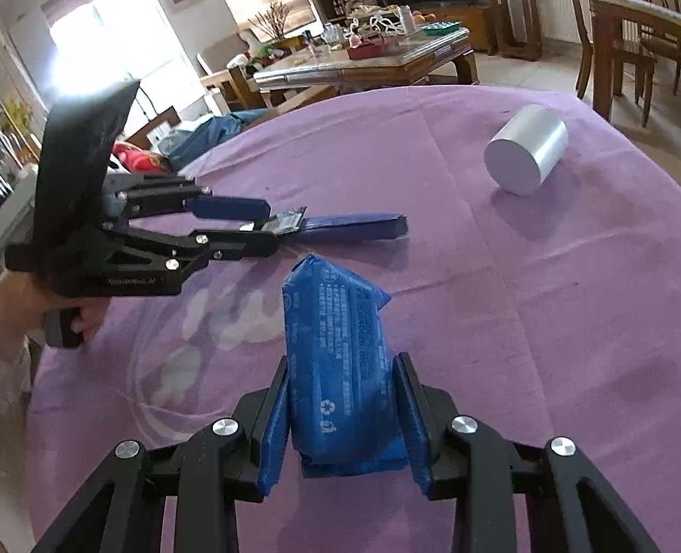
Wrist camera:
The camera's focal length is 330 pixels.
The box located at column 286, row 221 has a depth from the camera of 202 millimeters.
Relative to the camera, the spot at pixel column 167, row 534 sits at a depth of 111 millimeters.
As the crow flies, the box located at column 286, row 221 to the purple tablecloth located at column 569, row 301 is 162 millimeters.
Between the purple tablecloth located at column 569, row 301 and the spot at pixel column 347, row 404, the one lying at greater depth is the purple tablecloth located at column 569, row 301.
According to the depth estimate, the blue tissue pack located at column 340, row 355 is 102 millimeters from the camera.
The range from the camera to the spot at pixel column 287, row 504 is 108 millimeters.
